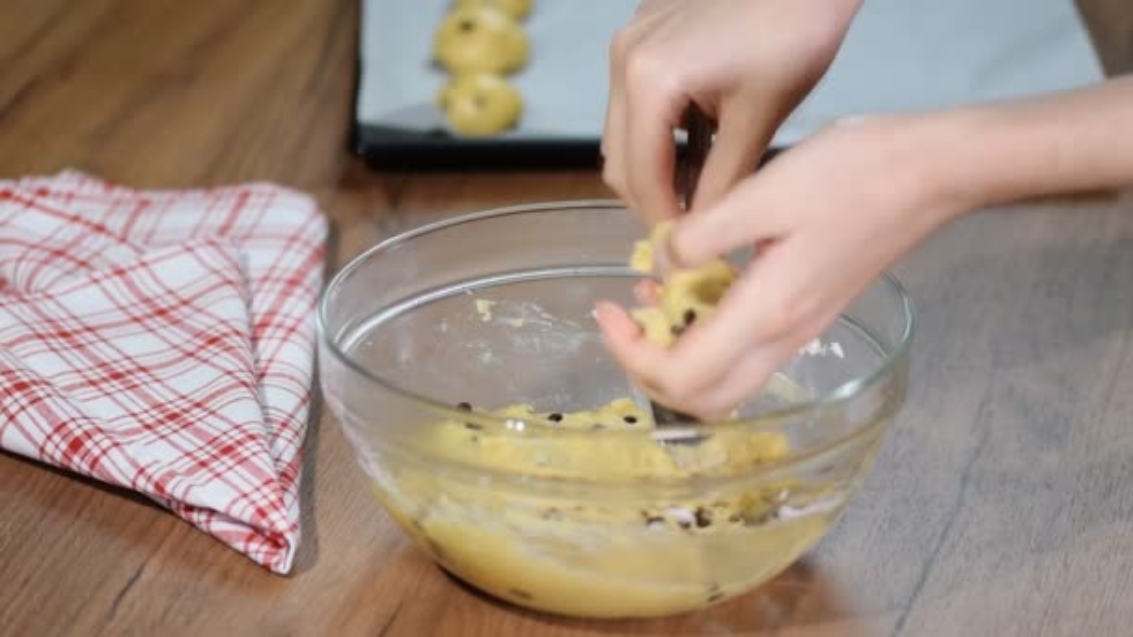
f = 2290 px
| the glass mixing bowl located at column 587, row 475 to the dough ball located at column 679, row 291 straight line | 3 inches. |
| depth of the dough ball located at column 679, row 291 | 37 inches. |
| the glass mixing bowl located at column 587, row 475 real width | 9 inches. |
| the dough ball located at column 679, row 291 grip opening | 2 inches. |
